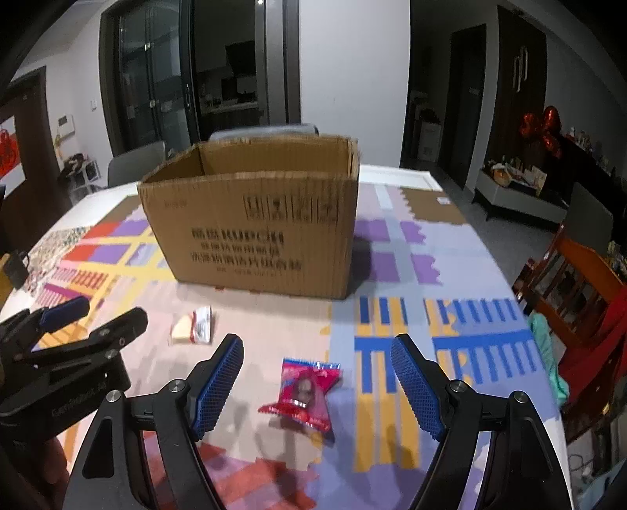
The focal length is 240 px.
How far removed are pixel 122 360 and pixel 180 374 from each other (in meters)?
0.146

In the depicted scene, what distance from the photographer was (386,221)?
408mm

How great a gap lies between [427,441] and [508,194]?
2316 millimetres

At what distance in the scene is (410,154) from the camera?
3.048 meters

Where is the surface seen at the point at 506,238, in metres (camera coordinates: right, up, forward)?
(1.675, 0.278, 1.642)

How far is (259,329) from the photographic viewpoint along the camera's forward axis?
25.1cm

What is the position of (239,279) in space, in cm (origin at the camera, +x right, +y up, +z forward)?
(-9.1, -1.1, 27.4)

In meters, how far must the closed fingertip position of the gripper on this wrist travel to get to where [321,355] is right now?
0.111

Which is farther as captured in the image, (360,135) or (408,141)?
(408,141)

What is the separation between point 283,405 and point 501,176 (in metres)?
2.323

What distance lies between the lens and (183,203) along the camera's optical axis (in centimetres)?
20.4

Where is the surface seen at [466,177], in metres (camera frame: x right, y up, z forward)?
(1.702, 1.053, 2.225)

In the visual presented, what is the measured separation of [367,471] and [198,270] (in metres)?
0.281

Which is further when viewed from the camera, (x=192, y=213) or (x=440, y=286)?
(x=440, y=286)

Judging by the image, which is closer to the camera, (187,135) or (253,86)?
(187,135)

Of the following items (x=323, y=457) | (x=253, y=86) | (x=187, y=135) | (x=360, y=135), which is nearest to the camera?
(x=323, y=457)

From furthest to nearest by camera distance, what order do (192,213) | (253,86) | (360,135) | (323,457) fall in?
(253,86) → (360,135) → (192,213) → (323,457)

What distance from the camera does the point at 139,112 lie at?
1161 millimetres

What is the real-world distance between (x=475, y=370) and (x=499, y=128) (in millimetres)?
2511

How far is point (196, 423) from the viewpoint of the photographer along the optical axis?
62 mm

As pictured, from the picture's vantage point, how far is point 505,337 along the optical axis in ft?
0.736

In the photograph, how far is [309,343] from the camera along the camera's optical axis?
24.0cm

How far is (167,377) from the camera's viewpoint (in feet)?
0.658

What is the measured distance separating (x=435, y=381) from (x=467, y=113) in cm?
315.7

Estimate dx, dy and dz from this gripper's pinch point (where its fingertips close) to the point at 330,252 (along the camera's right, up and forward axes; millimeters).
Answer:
(11, 53, 97)

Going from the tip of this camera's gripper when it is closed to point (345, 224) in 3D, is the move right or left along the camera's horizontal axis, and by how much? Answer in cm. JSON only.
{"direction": "right", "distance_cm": 2.3}

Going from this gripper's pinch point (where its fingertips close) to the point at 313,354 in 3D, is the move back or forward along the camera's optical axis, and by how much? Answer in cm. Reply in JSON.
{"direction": "forward", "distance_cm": 10.1}
